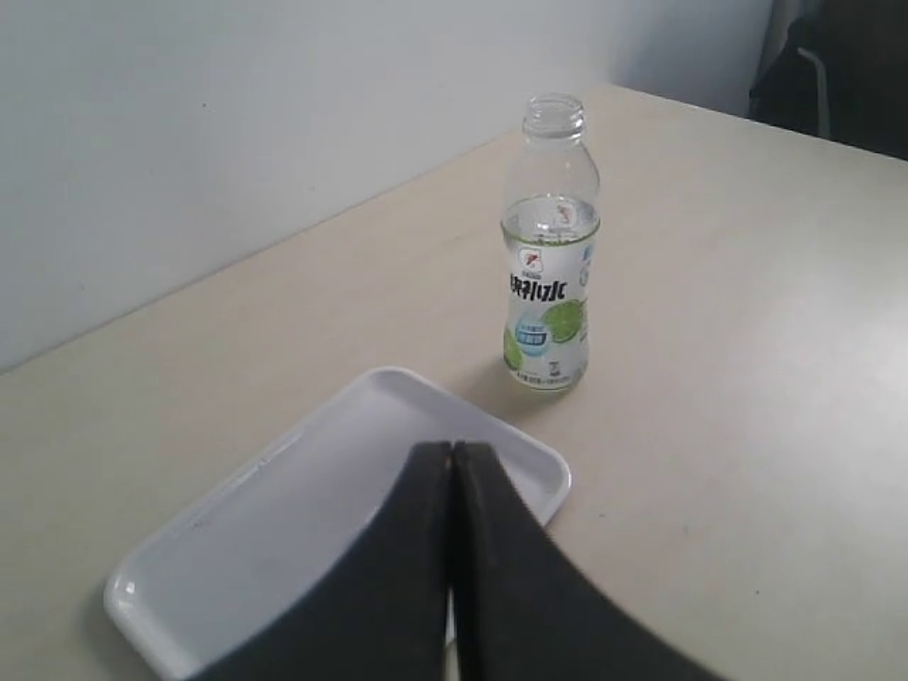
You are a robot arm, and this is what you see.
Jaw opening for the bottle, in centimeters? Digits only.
5.8
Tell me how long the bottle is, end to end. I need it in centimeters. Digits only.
22.0
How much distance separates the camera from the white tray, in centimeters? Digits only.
44.9
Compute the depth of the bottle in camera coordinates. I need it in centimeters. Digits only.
45.3
